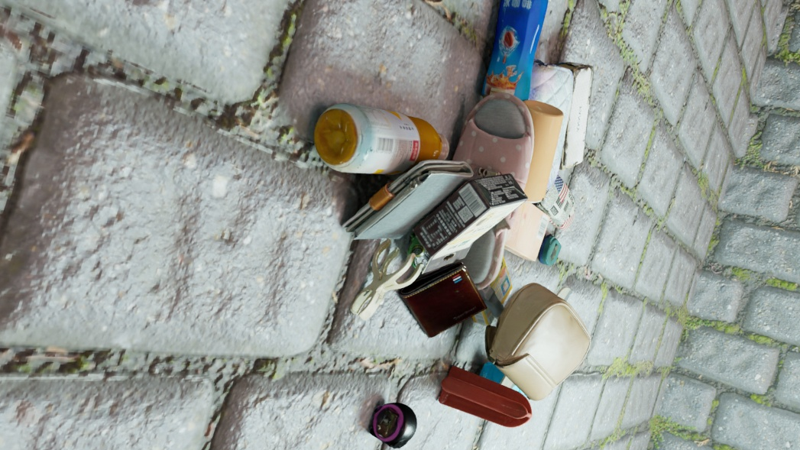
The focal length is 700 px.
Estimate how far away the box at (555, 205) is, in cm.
125.2
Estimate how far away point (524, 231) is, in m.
1.154
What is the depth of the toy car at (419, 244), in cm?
90.9
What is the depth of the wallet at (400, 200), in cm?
79.1
